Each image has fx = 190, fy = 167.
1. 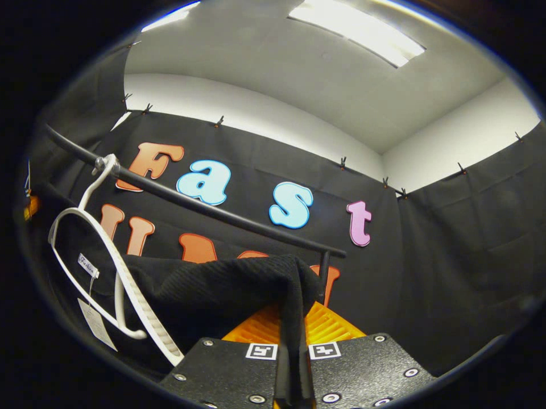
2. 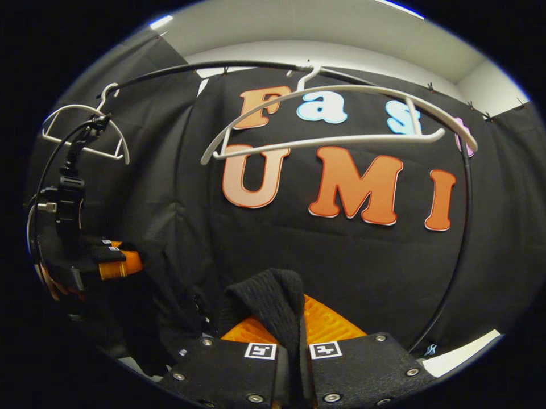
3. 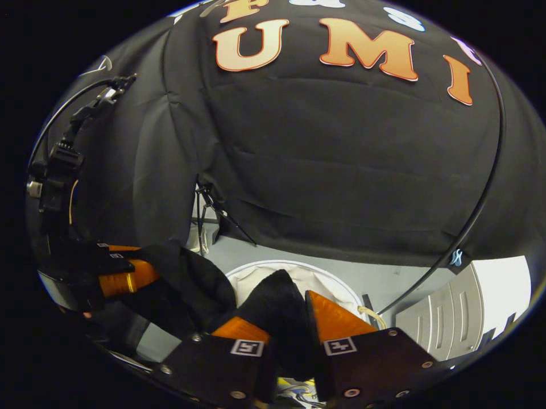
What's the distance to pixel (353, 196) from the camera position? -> 73.9 cm
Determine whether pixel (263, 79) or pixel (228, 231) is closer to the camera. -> Pixel (263, 79)
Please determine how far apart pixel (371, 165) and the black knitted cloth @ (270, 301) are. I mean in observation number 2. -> 72.7 cm
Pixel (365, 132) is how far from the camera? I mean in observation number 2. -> 66.4 cm
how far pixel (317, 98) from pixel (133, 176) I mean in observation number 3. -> 83.9 cm
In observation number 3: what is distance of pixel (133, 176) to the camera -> 64.6 cm
